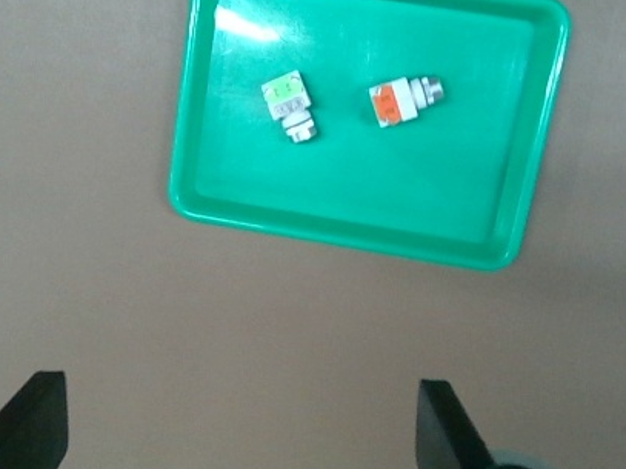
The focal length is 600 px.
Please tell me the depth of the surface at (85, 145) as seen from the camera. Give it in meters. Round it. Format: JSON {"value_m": 0.58}
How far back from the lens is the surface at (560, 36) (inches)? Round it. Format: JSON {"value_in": 20}
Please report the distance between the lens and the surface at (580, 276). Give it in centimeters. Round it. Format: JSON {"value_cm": 60}
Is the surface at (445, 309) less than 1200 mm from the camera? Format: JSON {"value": true}
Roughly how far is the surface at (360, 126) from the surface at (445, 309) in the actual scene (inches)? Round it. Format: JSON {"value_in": 8}
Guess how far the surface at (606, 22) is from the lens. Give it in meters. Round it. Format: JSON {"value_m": 0.54}
